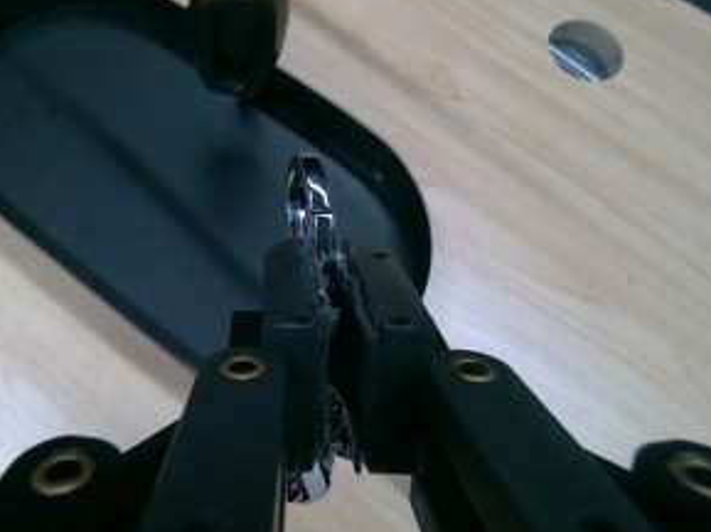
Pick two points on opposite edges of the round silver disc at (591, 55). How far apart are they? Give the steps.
Actual size: about 4.7 cm
Endpoints: (561, 25), (611, 75)
Size in the image = sqrt((611 - 561)^2 + (75 - 25)^2) = 71 px
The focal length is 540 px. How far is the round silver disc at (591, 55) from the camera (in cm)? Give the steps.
Depth = focal length * actual size / size in the image = 540 * 4.7 / 71 = 35.7 cm
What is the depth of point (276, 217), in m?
0.293
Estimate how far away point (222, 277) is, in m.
0.281
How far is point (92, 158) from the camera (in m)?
0.300
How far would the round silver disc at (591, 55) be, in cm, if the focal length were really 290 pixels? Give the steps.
Depth = focal length * actual size / size in the image = 290 * 4.7 / 71 = 19.2 cm
